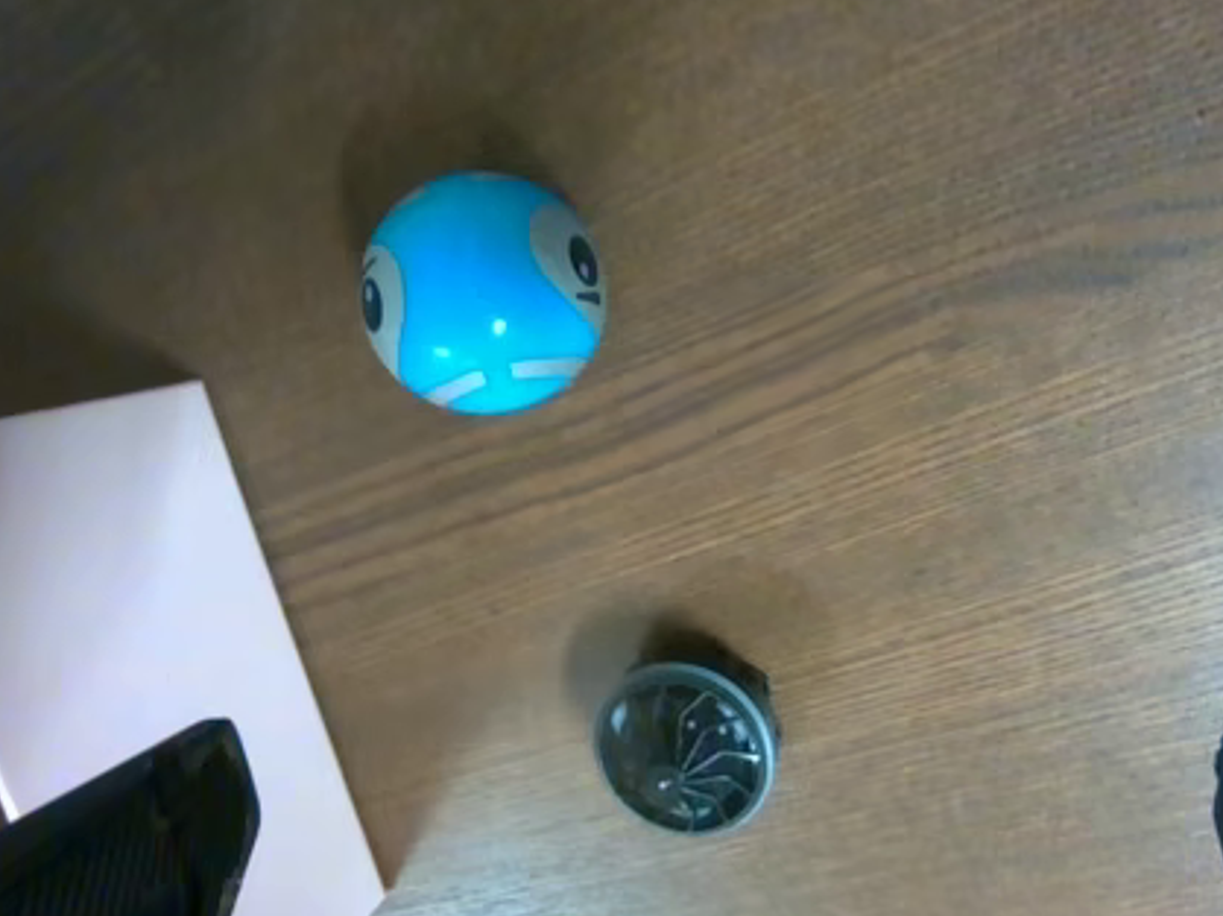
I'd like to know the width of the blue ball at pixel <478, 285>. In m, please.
0.06 m, roughly.

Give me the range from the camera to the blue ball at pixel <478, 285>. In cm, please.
22 cm from the camera.

